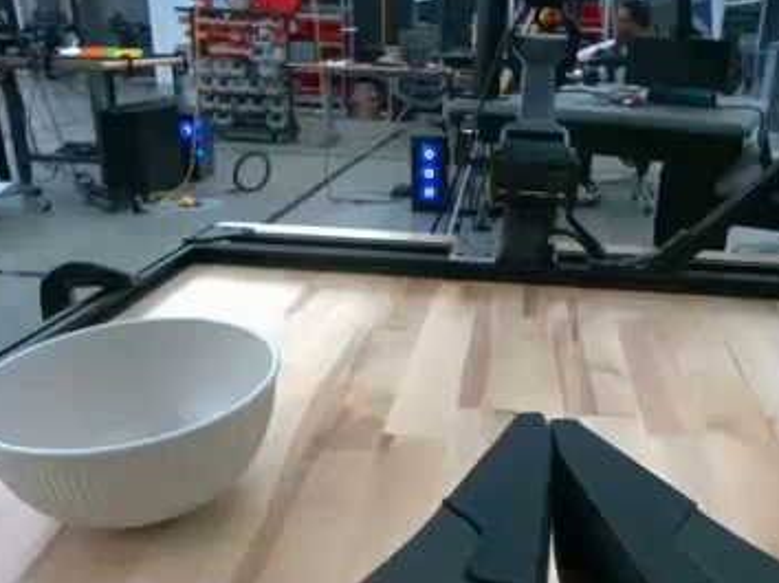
How far the fingers are from the white bowl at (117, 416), in cm? Answer in a sentence.
The gap from the gripper tips to the white bowl is around 38.0 cm.
